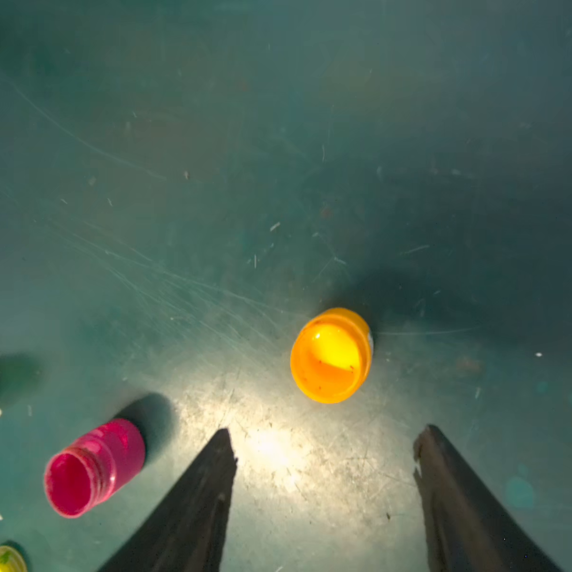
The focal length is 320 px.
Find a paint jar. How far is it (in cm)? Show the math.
Position in the image: (88, 471)
Endpoints: (75, 441), (113, 493)
Span in the image = sqrt((113 - 75)^2 + (493 - 441)^2) = 64 px
Actual span ≈ 3.2 cm
Distance from the camera = focal length * actual span / span in the image = 320 * 3.2 / 64 = 16.0 cm
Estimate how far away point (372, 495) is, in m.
0.158
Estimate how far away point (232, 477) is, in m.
0.100
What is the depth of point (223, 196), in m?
0.177
